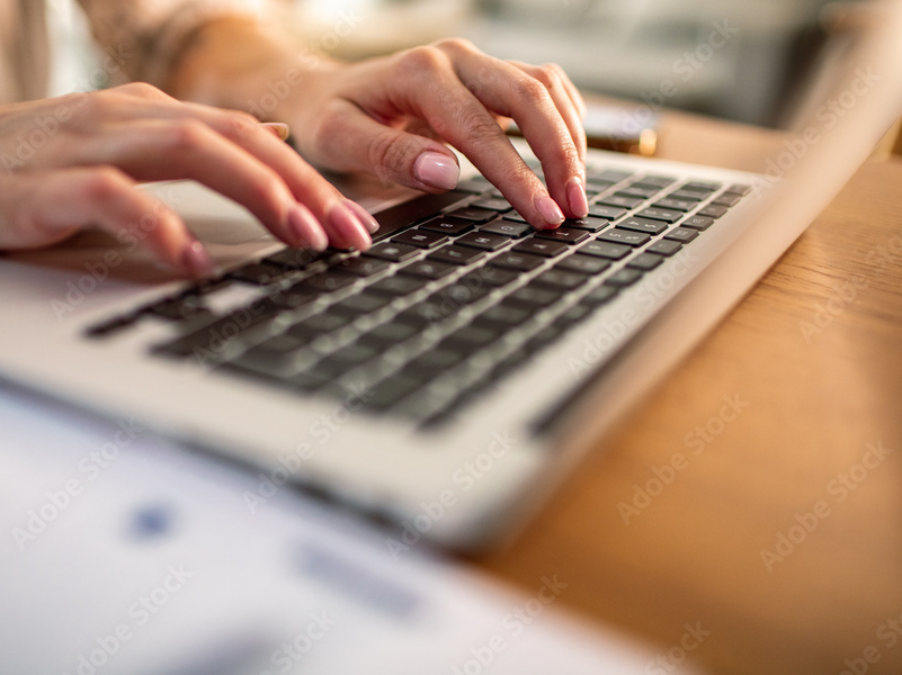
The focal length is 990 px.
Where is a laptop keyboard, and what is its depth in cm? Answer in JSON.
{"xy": [434, 295], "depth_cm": 35.5}
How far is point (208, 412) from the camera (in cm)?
28.8
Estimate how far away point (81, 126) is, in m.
0.423
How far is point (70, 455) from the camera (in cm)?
30.8
